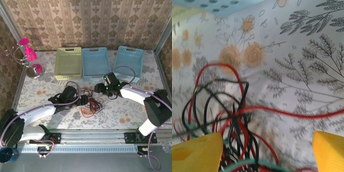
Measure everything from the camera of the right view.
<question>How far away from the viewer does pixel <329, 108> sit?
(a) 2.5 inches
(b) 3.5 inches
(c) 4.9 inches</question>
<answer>c</answer>
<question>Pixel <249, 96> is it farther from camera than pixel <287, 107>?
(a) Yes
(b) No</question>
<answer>a</answer>
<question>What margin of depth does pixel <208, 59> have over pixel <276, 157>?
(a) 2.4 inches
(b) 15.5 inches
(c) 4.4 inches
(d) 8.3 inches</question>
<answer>a</answer>
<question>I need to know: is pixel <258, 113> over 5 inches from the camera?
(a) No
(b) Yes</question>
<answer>b</answer>
